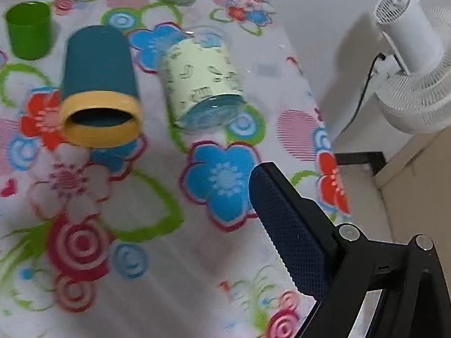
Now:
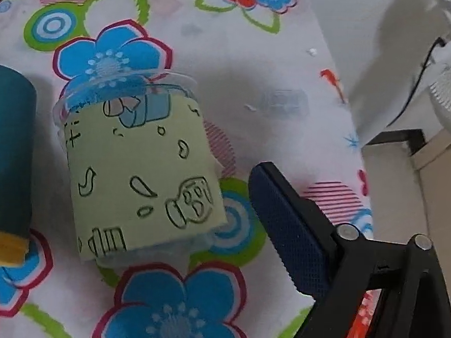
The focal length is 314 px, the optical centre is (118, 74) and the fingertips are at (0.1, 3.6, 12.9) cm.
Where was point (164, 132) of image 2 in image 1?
[220, 51]
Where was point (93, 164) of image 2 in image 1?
[189, 62]
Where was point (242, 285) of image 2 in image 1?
[257, 155]
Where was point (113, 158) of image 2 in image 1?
[199, 59]
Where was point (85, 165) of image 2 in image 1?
[185, 64]
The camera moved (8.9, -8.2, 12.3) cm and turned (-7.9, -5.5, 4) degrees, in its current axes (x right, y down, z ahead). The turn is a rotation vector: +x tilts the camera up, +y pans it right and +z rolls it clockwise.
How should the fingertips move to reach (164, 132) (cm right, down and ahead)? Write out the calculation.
Match in image 1: (220, 51)
Lens distortion: small
Corrected for the turn = (220, 51) rotated by (7.9, 5.5, -4) degrees = (254, -4)
Parallax in y = -4 - 132 = -136 px
Pixels from centre = -4 - 74 = -78 px
Depth = (focal length * move down - pixels from centre * move ahead) / parallax = (314 * (-8.2) - (-78) * 12.3) / (-136) = (-2574.8 - (-959.4)) / (-136) = -1615.4 / (-136) = 11.9 cm
Right of the camera = (x - centre x) * depth / focal length = (164 - 118) * 11.9 / 314 = 1.7 cm
Down from the camera = (y - centre y) * depth / focal length = (132 - 74) * 11.9 / 314 = 2.2 cm
Offset = (right, down, depth) - fingertips = (1.7, 2.2, 11.9) - (0.1, 3.6, 12.9) = (1.6, -1.4, -1.0) cm
Between the fingers? maybe
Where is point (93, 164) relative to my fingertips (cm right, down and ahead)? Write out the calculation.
Match in image 1: (189, 62)
Lens distortion: small
Corrected for the turn = (189, 62) rotated by (7.9, 5.5, -4) degrees = (220, 11)
Parallax in y = 11 - 164 = -153 px
Pixels from centre = 11 - 74 = -63 px
Depth = (focal length * move down - pixels from centre * move ahead) / parallax = (314 * (-8.2) - (-63) * 12.3) / (-153) = (-2574.8 - (-774.9)) / (-153) = -1799.9 / (-153) = 11.8 cm
Right of the camera = (x - centre x) * depth / focal length = (93 - 118) * 11.8 / 314 = -0.9 cm
Down from the camera = (y - centre y) * depth / focal length = (164 - 74) * 11.8 / 314 = 3.4 cm
Offset = (right, down, depth) - fingertips = (-0.9, 3.4, 11.8) - (0.1, 3.6, 12.9) = (-1.0, -0.2, -1.1) cm
Between the fingers? yes
